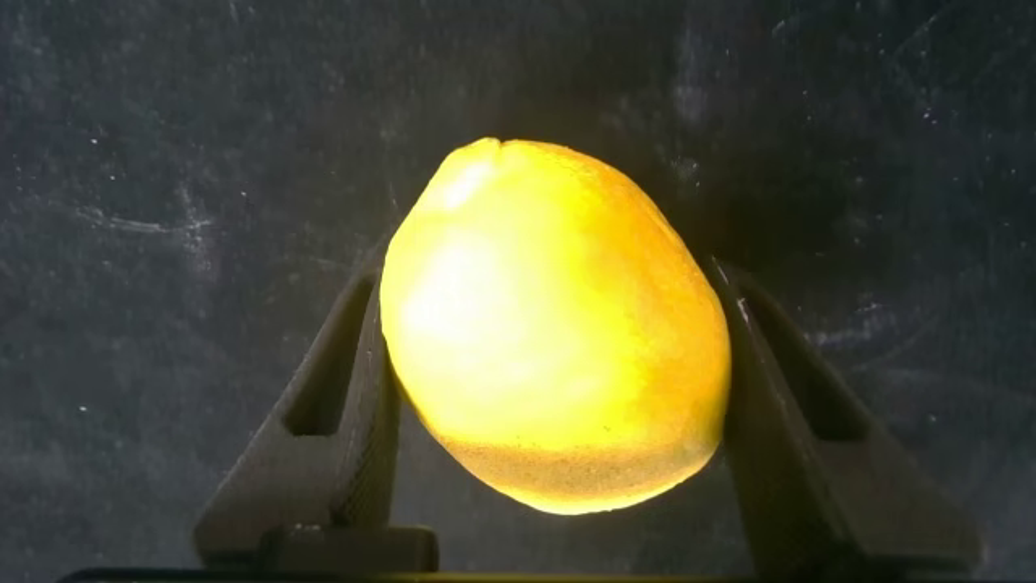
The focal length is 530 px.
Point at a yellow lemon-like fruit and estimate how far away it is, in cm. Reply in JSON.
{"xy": [556, 324], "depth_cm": 8.0}
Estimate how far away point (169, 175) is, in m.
0.116
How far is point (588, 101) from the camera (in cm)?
10.7
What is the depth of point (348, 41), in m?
0.102
